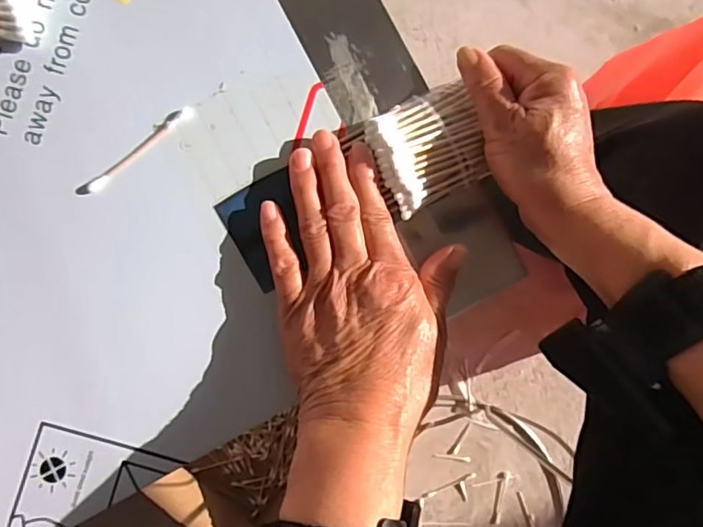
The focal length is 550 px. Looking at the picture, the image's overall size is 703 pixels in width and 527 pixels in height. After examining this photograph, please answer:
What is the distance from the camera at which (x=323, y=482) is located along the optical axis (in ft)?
0.840

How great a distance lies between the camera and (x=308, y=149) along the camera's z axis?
31.4cm

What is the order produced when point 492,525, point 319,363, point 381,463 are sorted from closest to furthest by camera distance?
point 381,463 → point 319,363 → point 492,525

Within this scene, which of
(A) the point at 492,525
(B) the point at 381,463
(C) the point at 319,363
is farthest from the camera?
(A) the point at 492,525

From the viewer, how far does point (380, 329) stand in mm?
288

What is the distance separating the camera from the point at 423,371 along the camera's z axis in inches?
11.36

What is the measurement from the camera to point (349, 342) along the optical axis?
28.7 cm

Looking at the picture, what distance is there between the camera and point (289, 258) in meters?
0.306

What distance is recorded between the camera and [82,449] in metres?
0.309

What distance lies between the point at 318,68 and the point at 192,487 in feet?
1.815

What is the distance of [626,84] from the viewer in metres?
0.628

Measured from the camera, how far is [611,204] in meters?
0.283

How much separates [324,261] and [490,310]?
543 mm

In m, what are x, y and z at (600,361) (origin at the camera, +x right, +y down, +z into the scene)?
(0.133, 0.052, 0.298)

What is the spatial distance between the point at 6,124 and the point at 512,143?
0.285m

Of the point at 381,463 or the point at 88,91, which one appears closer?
the point at 381,463

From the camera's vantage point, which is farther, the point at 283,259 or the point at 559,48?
the point at 559,48

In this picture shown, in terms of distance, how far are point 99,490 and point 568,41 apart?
2.773ft

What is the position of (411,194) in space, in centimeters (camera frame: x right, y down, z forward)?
(3.4, -4.0, 31.3)

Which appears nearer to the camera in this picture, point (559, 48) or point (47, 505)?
point (47, 505)

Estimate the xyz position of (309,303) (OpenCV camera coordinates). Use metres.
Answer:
(-0.023, 0.022, 0.300)

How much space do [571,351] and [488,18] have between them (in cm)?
66.6
